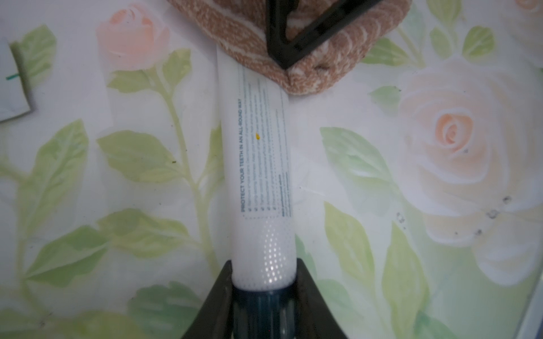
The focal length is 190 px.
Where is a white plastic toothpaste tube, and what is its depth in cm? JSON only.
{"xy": [253, 100], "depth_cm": 10.1}
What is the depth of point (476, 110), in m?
0.132
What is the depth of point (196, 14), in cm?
11.3
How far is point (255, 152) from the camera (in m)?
0.092
